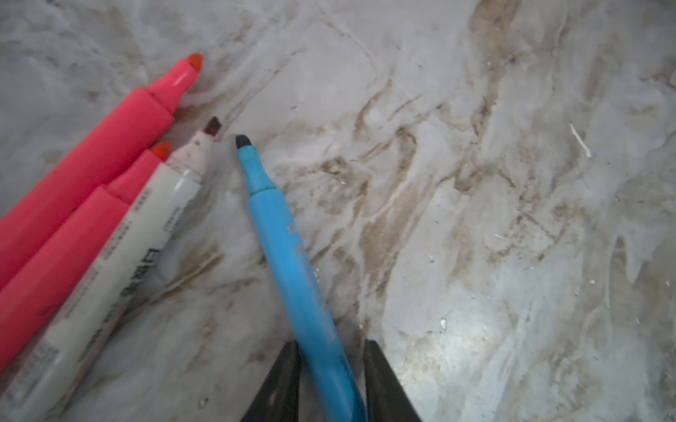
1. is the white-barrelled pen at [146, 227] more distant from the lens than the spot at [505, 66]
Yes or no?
No.
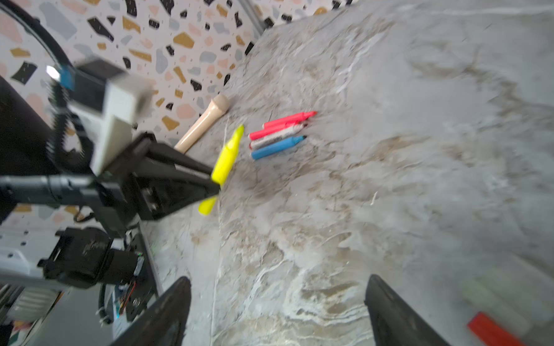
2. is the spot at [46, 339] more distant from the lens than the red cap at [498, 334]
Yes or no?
Yes.
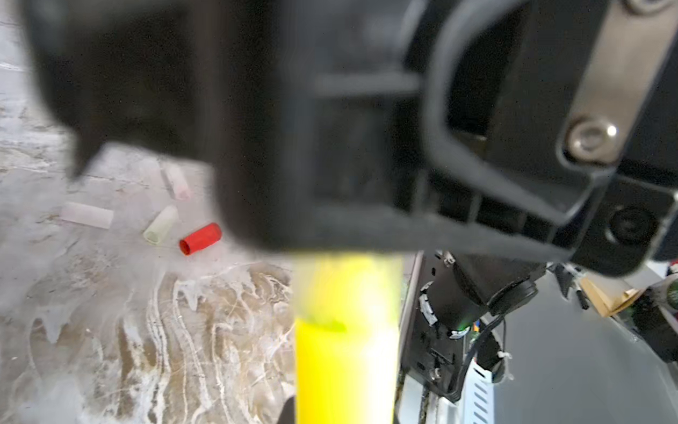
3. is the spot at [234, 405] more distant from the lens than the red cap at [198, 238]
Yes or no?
No.
